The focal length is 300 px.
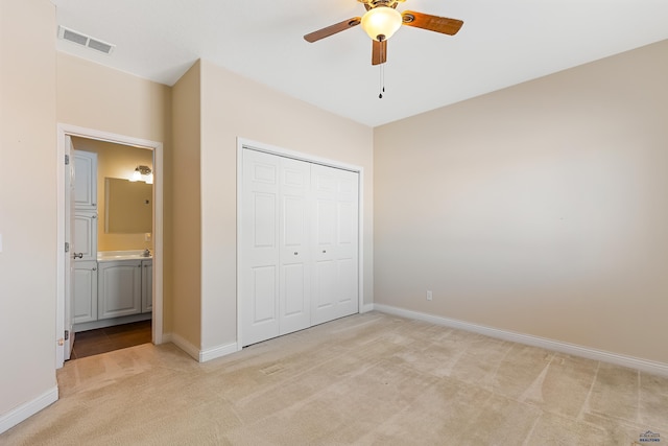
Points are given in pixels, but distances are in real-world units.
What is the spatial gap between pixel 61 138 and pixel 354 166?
128 inches

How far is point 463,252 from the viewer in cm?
379

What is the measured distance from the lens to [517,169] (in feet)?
11.1

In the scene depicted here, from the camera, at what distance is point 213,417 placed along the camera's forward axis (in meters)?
2.01

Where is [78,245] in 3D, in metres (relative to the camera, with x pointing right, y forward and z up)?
(-3.16, 3.77, -0.28)

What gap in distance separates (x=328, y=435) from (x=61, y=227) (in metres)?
2.86

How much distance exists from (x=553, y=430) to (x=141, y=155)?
5.56 meters

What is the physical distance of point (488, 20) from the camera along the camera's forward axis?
7.66ft

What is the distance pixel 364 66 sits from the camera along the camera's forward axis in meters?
2.99

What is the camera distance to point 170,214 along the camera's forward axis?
133 inches

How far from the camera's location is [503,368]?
271 centimetres

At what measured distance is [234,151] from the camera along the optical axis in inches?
122

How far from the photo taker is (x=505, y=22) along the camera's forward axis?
236cm

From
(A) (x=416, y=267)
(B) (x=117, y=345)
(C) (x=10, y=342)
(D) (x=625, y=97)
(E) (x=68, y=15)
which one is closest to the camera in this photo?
(C) (x=10, y=342)

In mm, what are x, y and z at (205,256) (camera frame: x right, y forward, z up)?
(-1221, 2881, -316)

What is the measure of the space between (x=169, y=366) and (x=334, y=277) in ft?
7.10

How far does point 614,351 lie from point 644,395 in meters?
0.61

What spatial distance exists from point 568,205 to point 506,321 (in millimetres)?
1398

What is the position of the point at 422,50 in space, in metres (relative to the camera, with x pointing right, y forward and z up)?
(0.79, 2.73, 1.55)

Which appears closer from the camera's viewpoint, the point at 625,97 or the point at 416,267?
the point at 625,97

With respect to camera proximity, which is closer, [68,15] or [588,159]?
[68,15]

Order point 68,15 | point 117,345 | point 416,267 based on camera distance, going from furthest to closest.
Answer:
1. point 416,267
2. point 117,345
3. point 68,15

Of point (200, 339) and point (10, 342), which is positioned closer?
point (10, 342)
